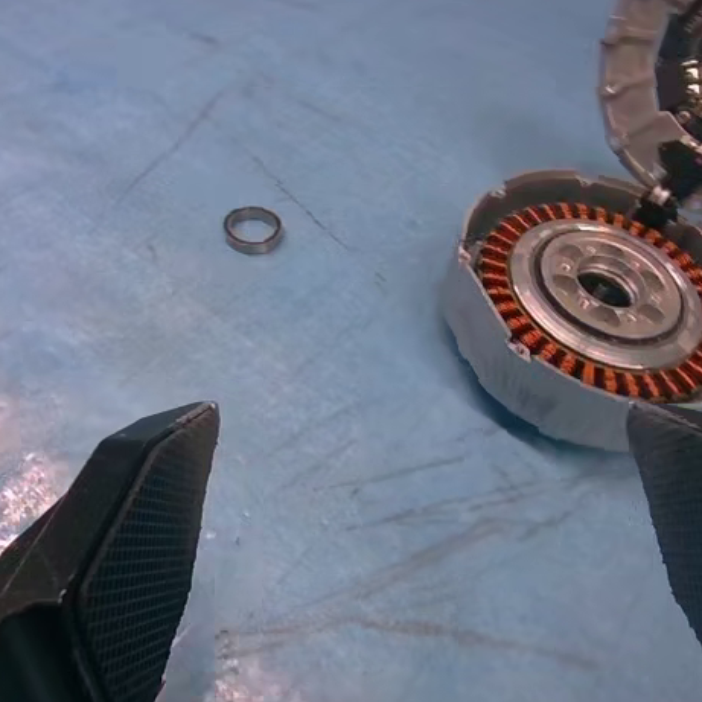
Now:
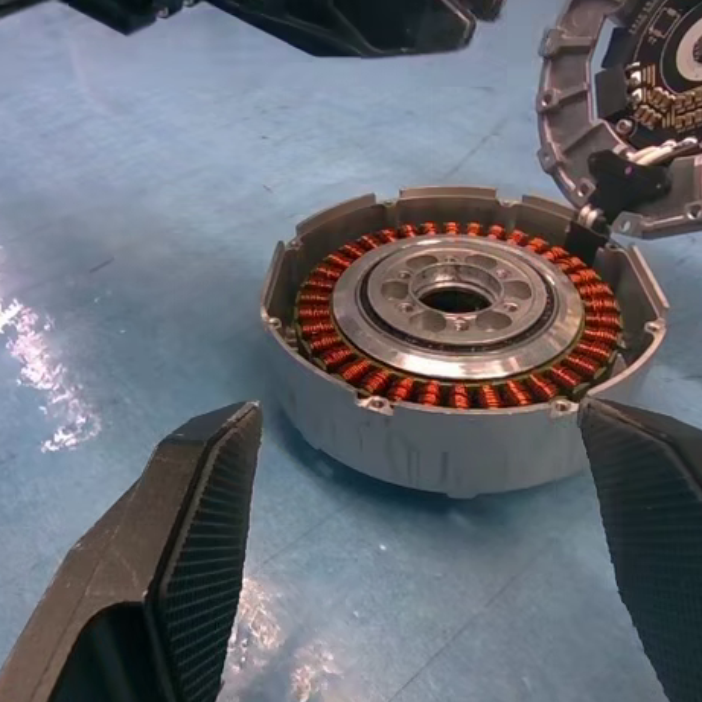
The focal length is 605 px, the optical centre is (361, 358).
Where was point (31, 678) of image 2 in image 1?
on the gripper
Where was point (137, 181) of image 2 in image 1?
out of view
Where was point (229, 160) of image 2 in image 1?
out of view
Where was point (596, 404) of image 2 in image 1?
on the gripper
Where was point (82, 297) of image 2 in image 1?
out of view
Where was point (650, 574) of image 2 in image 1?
on the gripper
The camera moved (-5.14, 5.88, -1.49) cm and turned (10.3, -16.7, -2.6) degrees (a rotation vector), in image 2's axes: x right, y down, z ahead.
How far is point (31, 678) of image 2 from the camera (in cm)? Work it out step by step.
Match in image 1: it moves with the camera, so can't triangulate
Estimated depth ≈ 5.4 cm
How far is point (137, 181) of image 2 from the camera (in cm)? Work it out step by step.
Match in image 1: out of view, so can't triangulate
Estimated depth ≈ 26.7 cm
